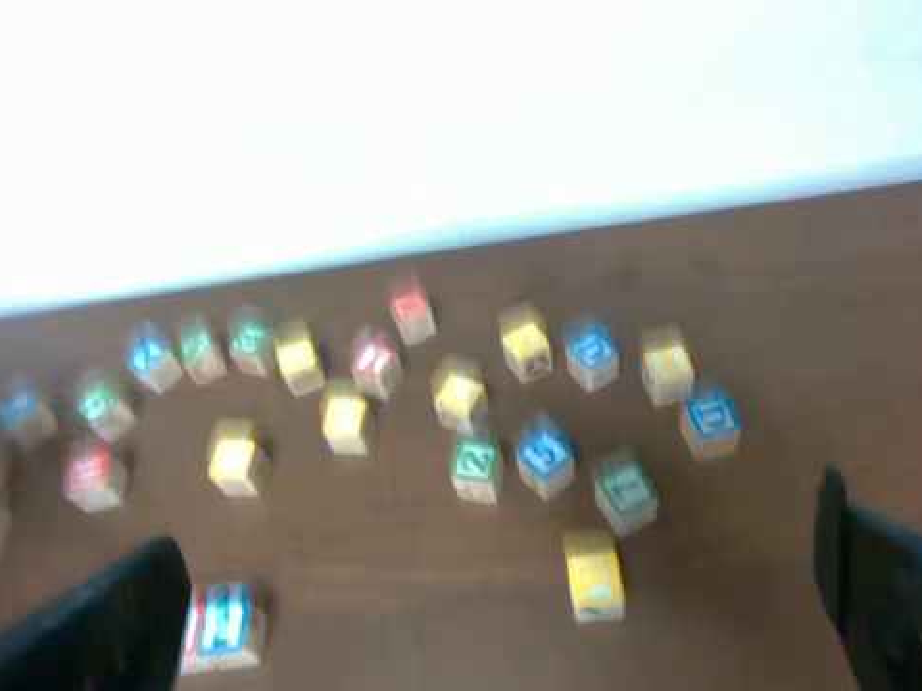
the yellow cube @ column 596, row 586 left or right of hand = right
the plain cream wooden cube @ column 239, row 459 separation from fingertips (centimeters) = 41.1
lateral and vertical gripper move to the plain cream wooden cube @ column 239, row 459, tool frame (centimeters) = left by 18.2; down by 19.9
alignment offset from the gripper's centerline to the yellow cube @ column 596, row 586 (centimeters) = right by 6.7; down by 21.7
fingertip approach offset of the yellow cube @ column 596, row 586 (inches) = 8.2
